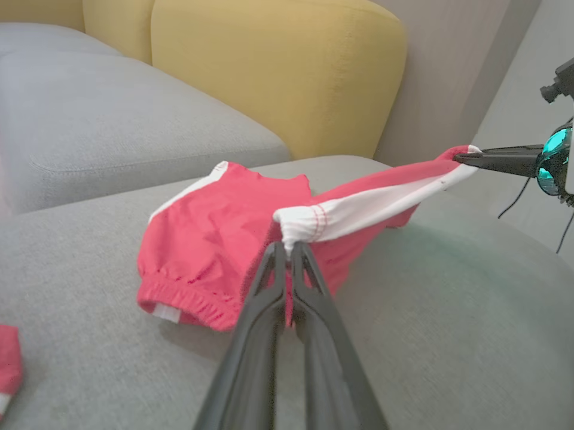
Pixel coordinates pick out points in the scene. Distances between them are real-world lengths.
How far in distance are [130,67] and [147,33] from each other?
393mm

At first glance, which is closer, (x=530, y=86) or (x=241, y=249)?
(x=241, y=249)

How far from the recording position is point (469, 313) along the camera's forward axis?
28.8cm

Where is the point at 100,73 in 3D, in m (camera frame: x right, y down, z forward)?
(-0.564, -0.430, 0.887)

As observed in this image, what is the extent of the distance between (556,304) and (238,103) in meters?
0.91

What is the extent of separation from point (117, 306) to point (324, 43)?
704mm

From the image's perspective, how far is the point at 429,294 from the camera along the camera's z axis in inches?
11.60

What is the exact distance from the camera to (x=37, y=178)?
0.46m

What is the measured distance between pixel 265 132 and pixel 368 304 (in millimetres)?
612

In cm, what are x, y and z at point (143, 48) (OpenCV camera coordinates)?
(-67.2, -78.4, 138.5)

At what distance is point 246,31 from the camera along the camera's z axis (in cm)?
86.6

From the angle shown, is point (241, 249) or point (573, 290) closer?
point (241, 249)

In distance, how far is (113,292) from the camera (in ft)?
0.72

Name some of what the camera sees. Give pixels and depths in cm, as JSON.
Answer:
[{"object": "yellow backrest", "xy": [275, 66], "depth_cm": 80.6}, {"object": "garment", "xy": [203, 239], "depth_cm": 24.8}]

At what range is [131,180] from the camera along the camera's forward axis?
51.9cm

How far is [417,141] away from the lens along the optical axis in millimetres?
892

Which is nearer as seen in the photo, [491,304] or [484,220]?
[491,304]

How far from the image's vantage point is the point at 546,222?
896 mm
